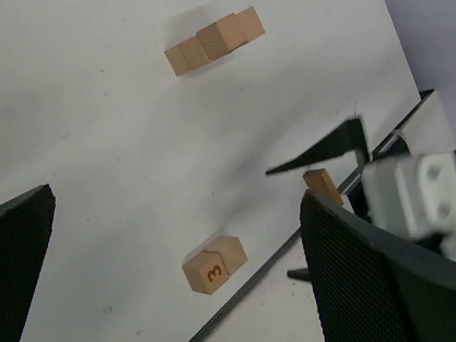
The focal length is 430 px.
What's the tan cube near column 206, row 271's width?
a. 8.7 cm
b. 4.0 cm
b
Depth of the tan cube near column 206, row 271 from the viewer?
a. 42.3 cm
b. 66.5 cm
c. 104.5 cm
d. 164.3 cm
a
